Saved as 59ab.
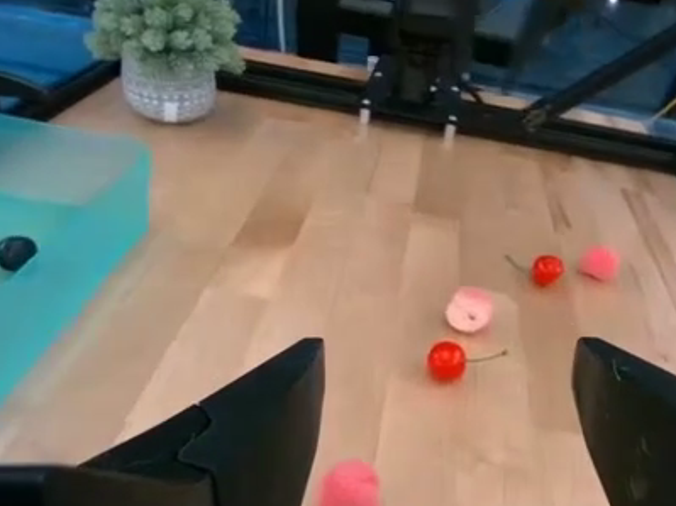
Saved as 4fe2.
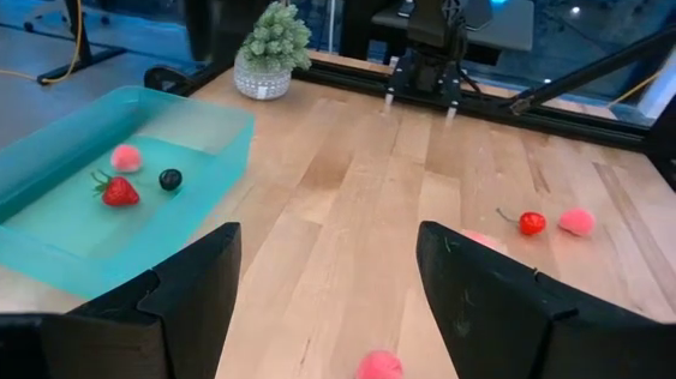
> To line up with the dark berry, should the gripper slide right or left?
left
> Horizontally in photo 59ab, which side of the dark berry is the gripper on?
right
